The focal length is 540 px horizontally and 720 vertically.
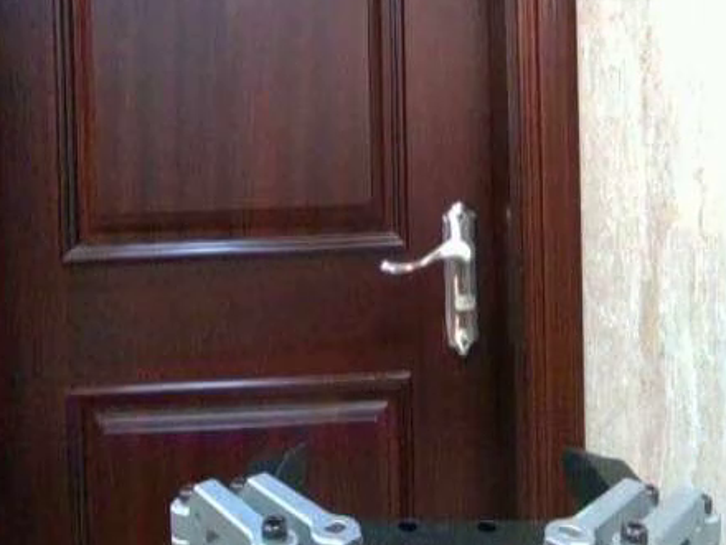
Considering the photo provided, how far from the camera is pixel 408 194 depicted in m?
0.697

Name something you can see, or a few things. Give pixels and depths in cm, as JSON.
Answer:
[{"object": "door handle", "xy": [456, 253], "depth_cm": 65.9}]

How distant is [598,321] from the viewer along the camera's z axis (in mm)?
588

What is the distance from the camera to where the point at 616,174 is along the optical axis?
1.932 ft

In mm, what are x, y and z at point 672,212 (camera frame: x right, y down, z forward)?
(355, -52, 584)

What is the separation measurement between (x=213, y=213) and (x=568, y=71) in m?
0.453

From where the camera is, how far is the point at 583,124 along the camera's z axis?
59.1 cm

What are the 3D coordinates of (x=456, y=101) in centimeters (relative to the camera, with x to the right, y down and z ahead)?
(12.3, -16.8, 69.4)

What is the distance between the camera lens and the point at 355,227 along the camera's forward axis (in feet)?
2.296

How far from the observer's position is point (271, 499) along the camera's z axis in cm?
15.0

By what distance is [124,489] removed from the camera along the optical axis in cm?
70.8

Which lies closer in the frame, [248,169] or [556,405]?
[556,405]

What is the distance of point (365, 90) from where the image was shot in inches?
27.67

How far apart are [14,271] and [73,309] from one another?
83mm

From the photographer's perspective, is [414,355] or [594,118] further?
[414,355]

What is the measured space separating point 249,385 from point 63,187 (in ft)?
0.997

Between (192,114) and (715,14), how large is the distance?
64.3cm
